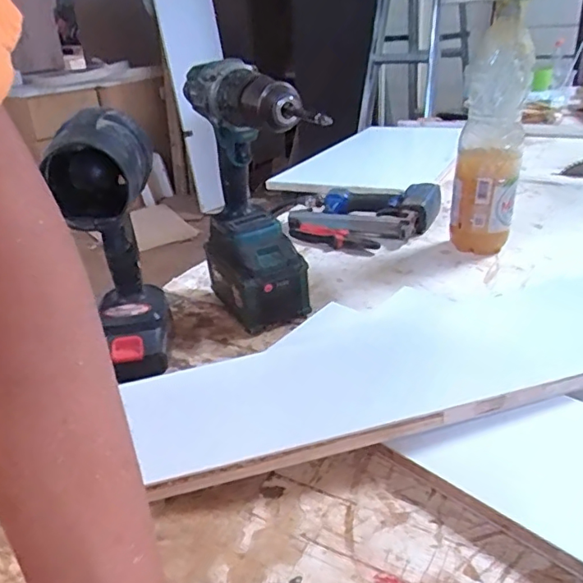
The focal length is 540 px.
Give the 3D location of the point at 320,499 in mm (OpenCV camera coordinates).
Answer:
(22, 156, 403)

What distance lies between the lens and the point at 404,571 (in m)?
0.347

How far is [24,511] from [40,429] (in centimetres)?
3.4

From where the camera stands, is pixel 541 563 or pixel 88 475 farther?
pixel 541 563

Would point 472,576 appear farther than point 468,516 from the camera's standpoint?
No

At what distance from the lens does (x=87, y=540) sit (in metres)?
0.221

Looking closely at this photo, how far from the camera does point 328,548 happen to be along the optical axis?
0.364 m

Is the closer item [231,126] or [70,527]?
[70,527]

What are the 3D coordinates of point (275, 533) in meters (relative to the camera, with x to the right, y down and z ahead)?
(-0.011, 0.169, 0.377)

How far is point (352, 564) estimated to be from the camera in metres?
0.354

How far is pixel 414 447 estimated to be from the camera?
1.408ft

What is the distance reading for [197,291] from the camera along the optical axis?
0.719m

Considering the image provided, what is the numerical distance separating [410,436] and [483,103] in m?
0.530

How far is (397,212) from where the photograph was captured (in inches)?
34.09

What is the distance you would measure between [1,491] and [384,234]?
0.691m

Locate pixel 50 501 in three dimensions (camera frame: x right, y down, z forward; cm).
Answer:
(-9.8, 8.5, 21.9)

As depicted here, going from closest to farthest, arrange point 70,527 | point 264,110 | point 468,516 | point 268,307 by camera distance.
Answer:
point 70,527 < point 468,516 < point 264,110 < point 268,307

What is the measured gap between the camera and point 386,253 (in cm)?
80.9

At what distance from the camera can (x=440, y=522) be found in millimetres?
380

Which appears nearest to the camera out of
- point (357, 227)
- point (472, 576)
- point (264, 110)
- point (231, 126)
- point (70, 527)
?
point (70, 527)

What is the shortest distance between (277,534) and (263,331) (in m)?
0.272

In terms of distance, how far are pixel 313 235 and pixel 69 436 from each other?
0.659 metres

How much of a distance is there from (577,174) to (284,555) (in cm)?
111.2
